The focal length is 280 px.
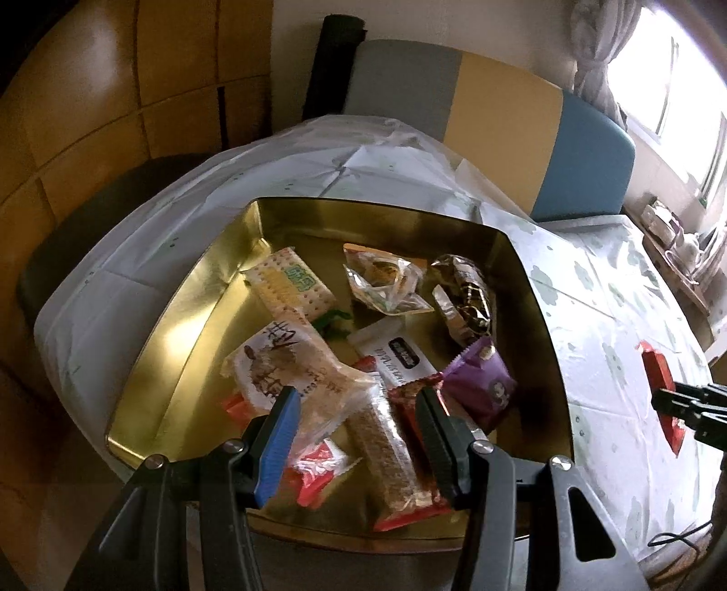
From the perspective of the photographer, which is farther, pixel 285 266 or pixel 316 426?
pixel 285 266

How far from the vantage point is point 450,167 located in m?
0.77

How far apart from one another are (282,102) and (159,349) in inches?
56.05

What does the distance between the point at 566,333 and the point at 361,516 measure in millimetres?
284

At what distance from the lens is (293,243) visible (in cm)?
29.1

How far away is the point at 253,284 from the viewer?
0.749ft

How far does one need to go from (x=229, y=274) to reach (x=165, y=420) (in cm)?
14.8

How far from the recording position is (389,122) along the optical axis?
0.75 m

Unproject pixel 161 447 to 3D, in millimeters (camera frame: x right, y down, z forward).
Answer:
(-140, 92, 148)

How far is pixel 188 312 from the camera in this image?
0.19 m

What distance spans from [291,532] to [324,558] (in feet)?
0.09

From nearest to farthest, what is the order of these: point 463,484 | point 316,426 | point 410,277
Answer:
point 463,484 → point 316,426 → point 410,277

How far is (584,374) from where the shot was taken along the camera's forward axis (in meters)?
0.22

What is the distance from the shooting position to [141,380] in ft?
0.46

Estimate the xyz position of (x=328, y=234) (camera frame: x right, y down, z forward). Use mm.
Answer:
(-31, -91, 295)

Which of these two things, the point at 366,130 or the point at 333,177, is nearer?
the point at 333,177

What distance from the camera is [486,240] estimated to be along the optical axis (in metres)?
0.27

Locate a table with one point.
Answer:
[603, 290]
